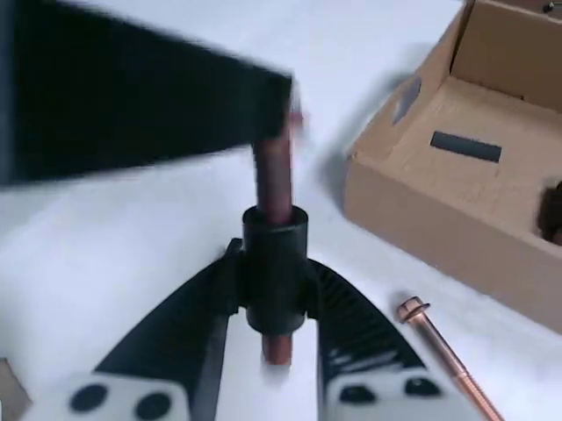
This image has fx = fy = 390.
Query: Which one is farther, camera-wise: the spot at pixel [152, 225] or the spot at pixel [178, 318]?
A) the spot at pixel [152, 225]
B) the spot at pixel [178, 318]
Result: A
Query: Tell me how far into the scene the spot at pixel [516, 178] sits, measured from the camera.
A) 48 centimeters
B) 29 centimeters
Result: B
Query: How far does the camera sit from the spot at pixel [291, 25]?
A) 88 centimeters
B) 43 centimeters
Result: B
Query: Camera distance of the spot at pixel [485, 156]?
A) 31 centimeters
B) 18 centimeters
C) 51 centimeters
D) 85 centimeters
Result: A
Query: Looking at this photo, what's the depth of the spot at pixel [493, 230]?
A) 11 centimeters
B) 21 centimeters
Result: B
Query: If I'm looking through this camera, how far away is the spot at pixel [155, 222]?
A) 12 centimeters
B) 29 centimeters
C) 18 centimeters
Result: B
